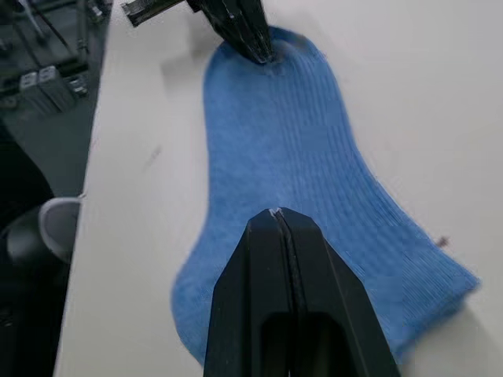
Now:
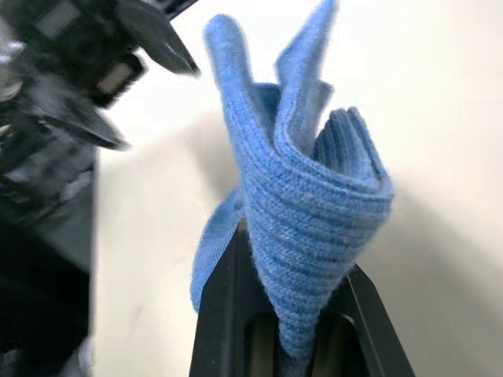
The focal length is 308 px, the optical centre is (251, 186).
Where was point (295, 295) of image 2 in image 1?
moved
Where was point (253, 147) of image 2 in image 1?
moved
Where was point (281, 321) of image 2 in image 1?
moved
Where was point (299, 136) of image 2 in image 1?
moved
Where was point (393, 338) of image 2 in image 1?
on the gripper
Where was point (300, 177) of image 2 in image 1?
moved
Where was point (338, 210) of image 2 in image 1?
moved
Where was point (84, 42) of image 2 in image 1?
out of view
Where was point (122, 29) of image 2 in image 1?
out of view
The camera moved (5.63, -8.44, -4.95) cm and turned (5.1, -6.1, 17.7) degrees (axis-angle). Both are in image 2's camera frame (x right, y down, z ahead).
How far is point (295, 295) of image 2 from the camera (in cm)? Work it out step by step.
Match in image 1: it moved, so can't triangulate
Estimated depth: about 5.5 cm
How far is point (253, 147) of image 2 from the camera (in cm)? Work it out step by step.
Match in image 1: it moved, so can't triangulate
Estimated depth: about 5.7 cm
